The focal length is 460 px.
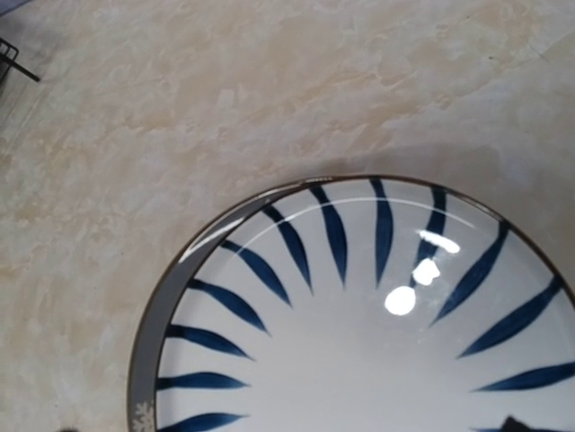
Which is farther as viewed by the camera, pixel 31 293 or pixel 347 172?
pixel 31 293

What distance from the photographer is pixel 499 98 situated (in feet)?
0.74

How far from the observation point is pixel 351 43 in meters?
0.27

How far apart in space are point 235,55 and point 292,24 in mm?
45

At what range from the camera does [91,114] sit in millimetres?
356

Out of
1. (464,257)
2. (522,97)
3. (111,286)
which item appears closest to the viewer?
(464,257)

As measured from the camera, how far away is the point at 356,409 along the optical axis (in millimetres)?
188

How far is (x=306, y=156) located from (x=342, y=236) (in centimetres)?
6.7

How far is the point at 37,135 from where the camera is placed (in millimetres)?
382

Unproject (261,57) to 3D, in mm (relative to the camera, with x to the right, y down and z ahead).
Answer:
(-14, -107, 299)

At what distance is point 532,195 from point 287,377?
145mm

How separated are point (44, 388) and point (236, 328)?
0.17 meters

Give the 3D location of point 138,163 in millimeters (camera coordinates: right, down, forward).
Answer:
(-102, -38, 315)

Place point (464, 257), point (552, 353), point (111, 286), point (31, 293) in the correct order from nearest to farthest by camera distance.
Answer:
point (552, 353) → point (464, 257) → point (111, 286) → point (31, 293)

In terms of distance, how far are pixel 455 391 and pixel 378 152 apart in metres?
0.13

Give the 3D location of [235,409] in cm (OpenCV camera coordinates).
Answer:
(-2.3, 9.3, 21.2)

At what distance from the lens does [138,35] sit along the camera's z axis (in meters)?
0.36

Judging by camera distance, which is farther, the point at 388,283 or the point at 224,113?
the point at 224,113

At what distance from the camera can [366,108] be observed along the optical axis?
0.837ft

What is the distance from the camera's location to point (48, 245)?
1.085ft

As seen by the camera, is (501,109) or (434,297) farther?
(501,109)

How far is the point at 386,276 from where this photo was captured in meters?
0.20

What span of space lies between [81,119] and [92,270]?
137mm
